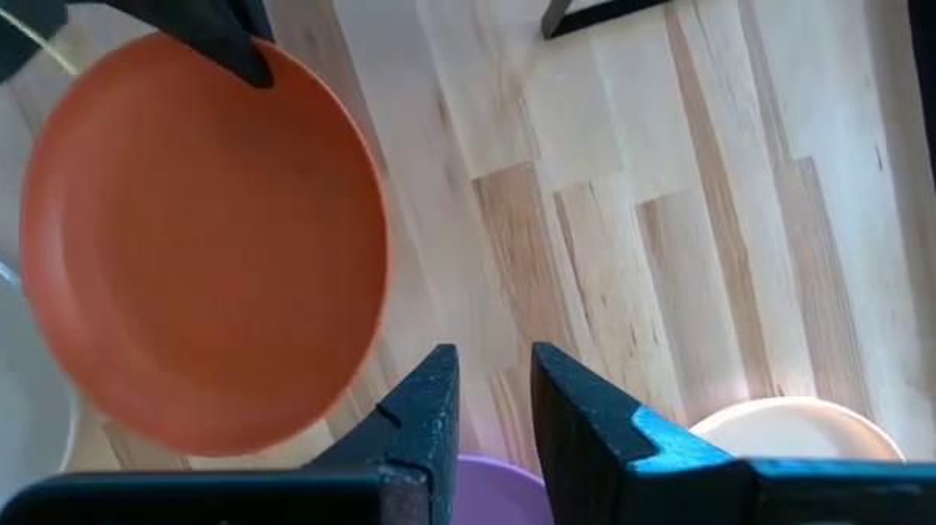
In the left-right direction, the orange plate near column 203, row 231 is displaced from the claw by 13.7cm left.
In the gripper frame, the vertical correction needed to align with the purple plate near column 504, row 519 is 21.0cm down.
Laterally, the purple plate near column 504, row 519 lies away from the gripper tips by 2.5cm right.
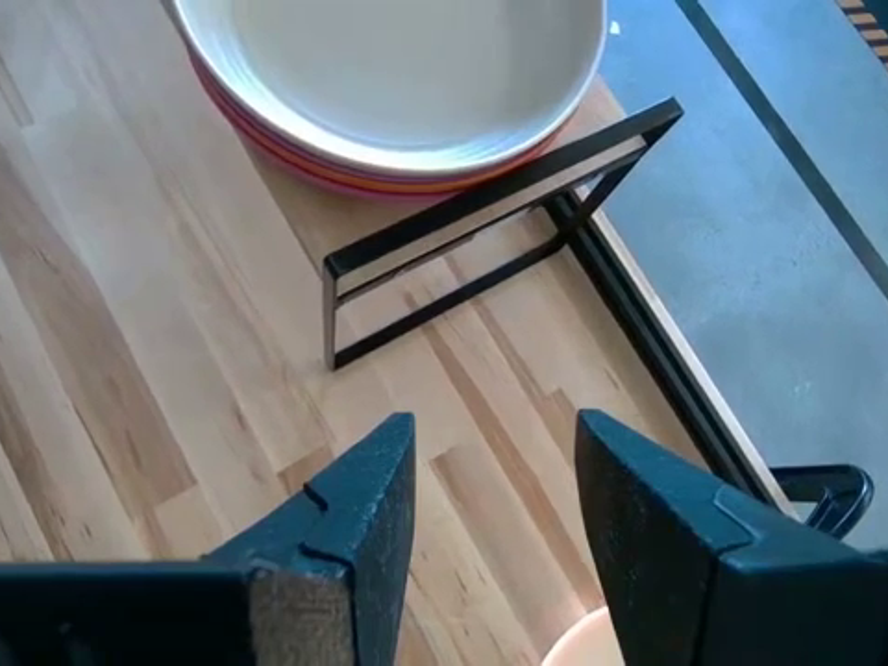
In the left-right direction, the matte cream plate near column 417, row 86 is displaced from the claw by 2.3cm left.
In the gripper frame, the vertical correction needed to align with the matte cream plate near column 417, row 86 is 6.6cm up.
